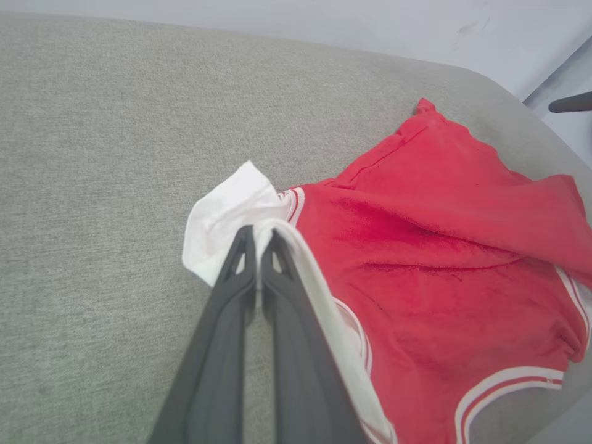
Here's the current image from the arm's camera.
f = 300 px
Q1. Point <301, 209> or point <110, 303>, farther from camera?
A: point <110, 303> B: point <301, 209>
A1. B

Q2. Identify the one closer to the camera: point <57, 178> or point <504, 298>.
A: point <57, 178> B: point <504, 298>
A2. A

Q3. I'd like the distance from the camera to point <432, 259>.
A: 0.057 metres B: 0.119 metres C: 0.246 metres
A3. C

Q4. If I'm looking through this camera, how far away is point <508, 369>?
A: 0.229 metres B: 0.113 metres
A4. A

